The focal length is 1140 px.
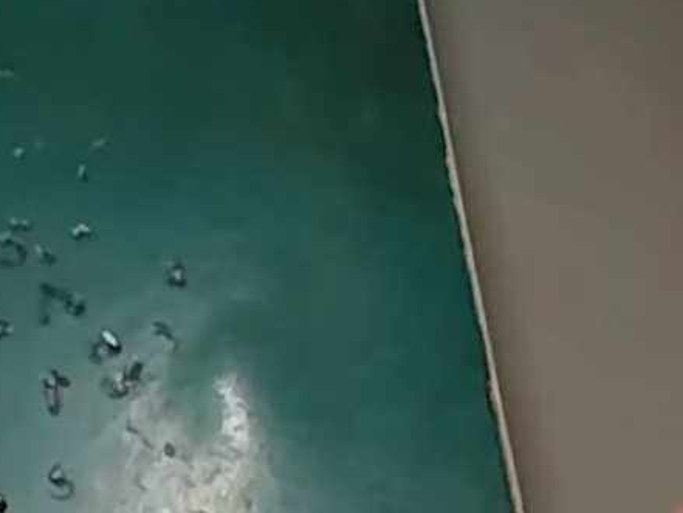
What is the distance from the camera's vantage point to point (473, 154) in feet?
3.62

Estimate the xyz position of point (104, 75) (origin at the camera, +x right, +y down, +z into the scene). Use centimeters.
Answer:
(-6.9, -5.3, 33.3)

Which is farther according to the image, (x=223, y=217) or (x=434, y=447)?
(x=223, y=217)

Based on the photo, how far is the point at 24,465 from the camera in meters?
0.26

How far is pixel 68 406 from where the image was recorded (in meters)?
0.27

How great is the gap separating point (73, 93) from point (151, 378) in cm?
10.0

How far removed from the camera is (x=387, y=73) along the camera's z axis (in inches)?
13.02

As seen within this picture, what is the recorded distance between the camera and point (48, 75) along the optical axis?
32.9cm

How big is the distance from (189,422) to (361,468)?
0.133ft

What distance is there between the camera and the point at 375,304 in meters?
0.28

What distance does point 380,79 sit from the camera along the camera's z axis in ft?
1.08

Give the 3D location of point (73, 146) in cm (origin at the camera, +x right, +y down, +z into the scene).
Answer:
(-7.4, -3.0, 31.4)

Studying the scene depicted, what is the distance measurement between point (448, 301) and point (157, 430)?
78 mm

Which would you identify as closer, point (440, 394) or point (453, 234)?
point (440, 394)

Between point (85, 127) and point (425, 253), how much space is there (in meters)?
0.10

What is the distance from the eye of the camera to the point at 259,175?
1.010 ft

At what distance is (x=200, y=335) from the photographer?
0.28 metres

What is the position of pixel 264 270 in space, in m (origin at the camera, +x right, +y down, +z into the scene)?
(-0.019, 0.003, 0.288)

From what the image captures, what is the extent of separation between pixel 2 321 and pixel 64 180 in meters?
0.05

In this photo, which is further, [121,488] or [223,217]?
[223,217]

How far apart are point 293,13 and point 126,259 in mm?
102
